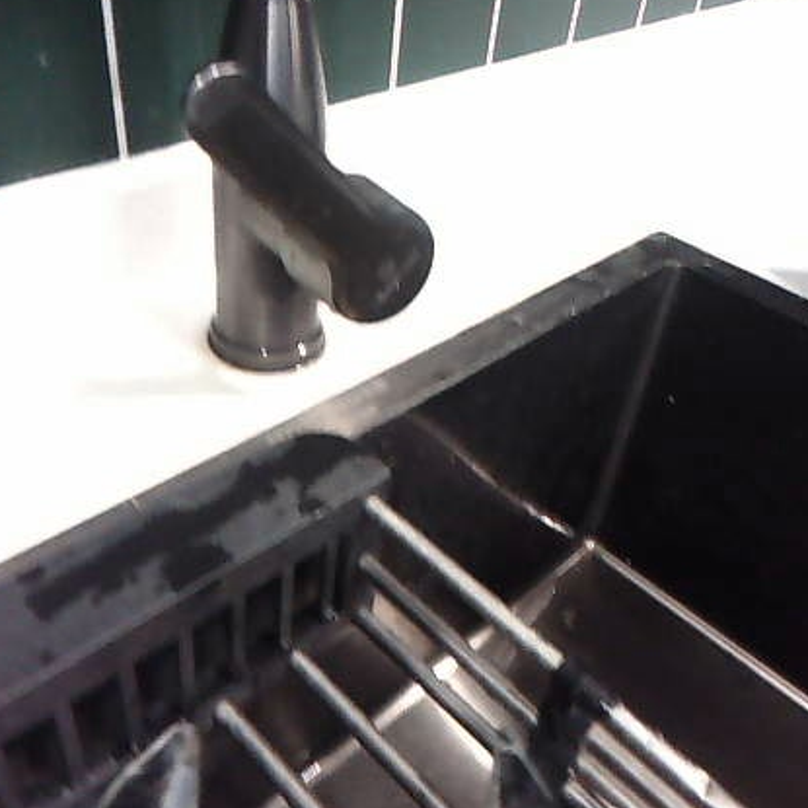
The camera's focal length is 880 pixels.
**How far is the faucet at pixel <306, 232> from where the fingertips are, in cm? No need to be exact. Answer in a sentence.**
I'd put it at 19 cm.

